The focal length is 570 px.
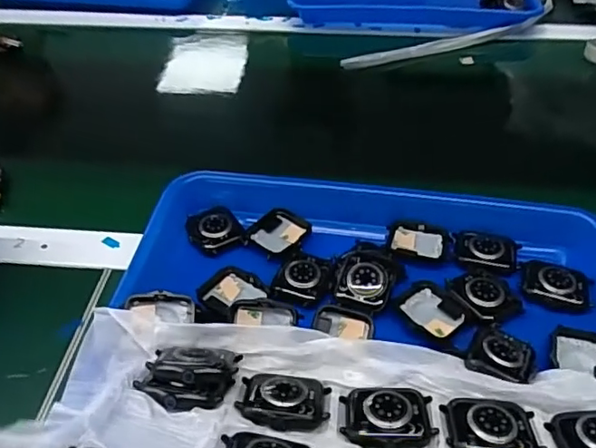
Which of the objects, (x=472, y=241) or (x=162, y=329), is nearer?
(x=162, y=329)

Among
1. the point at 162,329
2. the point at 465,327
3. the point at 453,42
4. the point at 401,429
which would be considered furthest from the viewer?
the point at 453,42

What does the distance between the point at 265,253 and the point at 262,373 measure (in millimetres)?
105

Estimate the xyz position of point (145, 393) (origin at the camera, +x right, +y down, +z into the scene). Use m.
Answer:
(-0.077, 0.085, 0.287)

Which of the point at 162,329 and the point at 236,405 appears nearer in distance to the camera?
the point at 236,405

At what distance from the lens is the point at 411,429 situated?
28.4cm

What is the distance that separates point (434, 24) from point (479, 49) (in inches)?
2.78

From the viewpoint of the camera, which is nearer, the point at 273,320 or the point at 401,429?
the point at 401,429

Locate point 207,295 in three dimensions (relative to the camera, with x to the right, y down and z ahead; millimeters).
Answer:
(-60, 47, 377)

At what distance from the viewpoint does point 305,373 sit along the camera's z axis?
12.56 inches

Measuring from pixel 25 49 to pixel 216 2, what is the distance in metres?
0.827

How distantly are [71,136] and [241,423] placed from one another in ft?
4.979

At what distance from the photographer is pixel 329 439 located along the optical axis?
0.279 m

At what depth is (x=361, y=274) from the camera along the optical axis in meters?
0.375

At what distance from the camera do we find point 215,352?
31.8cm

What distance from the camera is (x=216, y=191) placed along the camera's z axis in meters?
0.439

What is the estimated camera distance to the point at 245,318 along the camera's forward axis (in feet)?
1.133

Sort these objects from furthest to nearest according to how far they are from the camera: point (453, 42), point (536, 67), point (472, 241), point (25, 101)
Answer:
1. point (25, 101)
2. point (536, 67)
3. point (453, 42)
4. point (472, 241)

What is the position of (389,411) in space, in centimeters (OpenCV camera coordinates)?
(4.6, 9.6, 29.0)

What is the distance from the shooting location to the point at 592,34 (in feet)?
2.260

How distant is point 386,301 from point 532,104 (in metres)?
0.632

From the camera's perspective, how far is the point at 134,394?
283 mm

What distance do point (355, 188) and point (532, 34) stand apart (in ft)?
1.459
